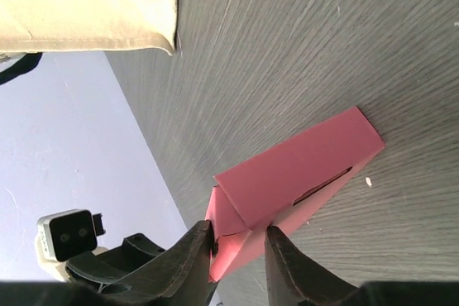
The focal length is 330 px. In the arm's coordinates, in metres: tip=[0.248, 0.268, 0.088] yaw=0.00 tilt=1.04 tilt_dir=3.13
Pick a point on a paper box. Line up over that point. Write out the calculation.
Paper box: pixel (281, 185)
Spot straight below the gripper: (310, 197)
Gap right in the picture ≈ 0.006 m, after correcting for the viewing angle (in raw pixels, the point is left of the landing spot)
Gap up in the picture ≈ 0.029 m
Picture right, in the arm's axes = (cos(yaw), sin(yaw)) = (cos(0.00), sin(0.00)) = (1.000, 0.000)
Picture up, in the arm's axes = (-sin(yaw), cos(yaw)) = (0.000, 1.000)
Move = gap right × picture right + gap up × picture up = 0.006 × (1.000, 0.000) + 0.029 × (0.000, 1.000) = (0.006, 0.029) m
New position = tip + move = (0.248, 0.268) + (0.006, 0.029) = (0.254, 0.297) m
Distance to move = √(0.006² + 0.029²) = 0.030 m
Lined up before moving (within 0.02 m)? 0.030 ≥ 0.02, so no
